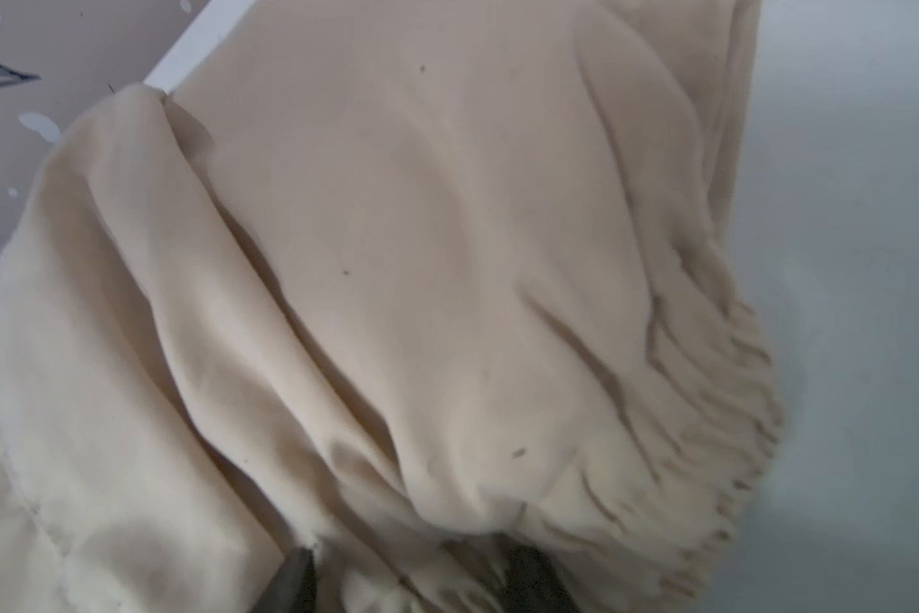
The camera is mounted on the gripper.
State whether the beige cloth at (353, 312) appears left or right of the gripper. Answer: left
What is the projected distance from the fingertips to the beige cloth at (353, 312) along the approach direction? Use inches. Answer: about 1.1 in
